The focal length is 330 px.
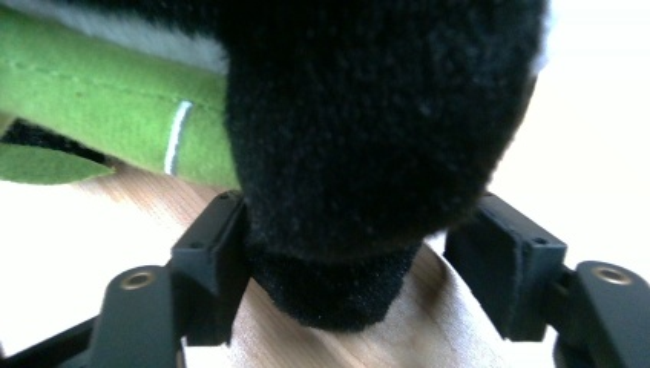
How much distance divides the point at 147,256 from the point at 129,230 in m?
0.013

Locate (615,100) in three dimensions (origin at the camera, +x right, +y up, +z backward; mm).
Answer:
(129, 37, -147)

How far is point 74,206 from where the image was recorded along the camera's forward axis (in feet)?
0.393

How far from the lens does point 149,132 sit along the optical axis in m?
0.062

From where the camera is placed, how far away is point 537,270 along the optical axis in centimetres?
6.5

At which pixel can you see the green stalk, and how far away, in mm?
(108,98), 61 mm

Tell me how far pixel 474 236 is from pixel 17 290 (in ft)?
0.449

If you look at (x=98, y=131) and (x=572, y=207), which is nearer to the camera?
(x=98, y=131)

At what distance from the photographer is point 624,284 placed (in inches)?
2.30

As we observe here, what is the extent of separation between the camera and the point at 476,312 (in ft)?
0.333

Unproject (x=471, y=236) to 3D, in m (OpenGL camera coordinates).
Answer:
(0.036, -0.013, -0.081)

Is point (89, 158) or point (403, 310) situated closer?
point (89, 158)

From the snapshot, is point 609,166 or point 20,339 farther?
point 609,166

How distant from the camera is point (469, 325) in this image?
0.100 m

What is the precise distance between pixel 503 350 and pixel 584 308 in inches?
1.97

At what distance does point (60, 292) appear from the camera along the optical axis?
10.5cm

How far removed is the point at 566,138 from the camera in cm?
13.6

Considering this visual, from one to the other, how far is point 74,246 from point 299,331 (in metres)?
0.082
